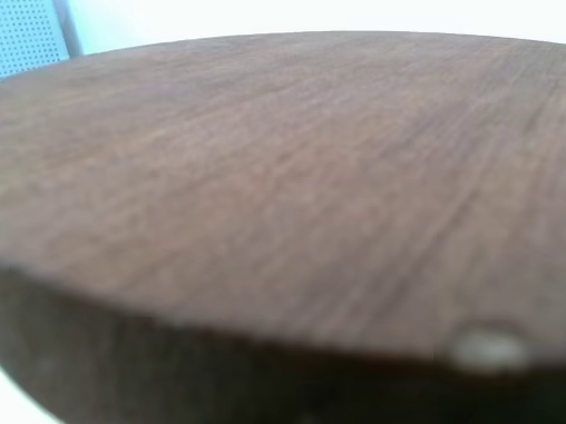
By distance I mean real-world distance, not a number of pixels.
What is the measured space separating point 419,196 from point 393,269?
21 millimetres

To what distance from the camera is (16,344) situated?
68 millimetres

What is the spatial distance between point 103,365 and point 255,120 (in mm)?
68

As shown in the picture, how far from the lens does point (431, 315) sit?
0.05 m

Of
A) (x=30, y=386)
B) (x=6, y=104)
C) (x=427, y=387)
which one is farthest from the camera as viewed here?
(x=6, y=104)

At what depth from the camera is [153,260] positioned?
6.2cm

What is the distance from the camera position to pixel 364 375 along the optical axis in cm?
4.9

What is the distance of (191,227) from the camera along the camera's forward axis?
68 mm

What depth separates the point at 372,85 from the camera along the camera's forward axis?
138 mm

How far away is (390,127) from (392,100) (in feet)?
0.07

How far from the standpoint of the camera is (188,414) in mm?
58

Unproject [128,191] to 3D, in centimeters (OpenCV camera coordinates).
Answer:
(-2.7, -0.3, 7.8)

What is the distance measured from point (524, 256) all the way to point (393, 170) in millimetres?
30

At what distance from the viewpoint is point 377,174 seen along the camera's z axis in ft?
0.27

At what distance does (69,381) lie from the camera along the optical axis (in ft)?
0.21

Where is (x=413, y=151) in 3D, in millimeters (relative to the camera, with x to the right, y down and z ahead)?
(27, -12, 91)

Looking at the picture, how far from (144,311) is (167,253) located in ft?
0.04

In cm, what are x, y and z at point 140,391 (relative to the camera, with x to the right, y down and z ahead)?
(-1.9, 2.5, 5.9)

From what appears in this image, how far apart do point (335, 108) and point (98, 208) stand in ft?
0.22

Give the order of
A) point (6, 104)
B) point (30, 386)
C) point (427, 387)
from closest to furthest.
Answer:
point (427, 387)
point (30, 386)
point (6, 104)

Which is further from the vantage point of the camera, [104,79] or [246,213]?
[104,79]

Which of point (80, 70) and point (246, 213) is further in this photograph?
point (80, 70)

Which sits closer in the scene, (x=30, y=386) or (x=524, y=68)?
(x=30, y=386)
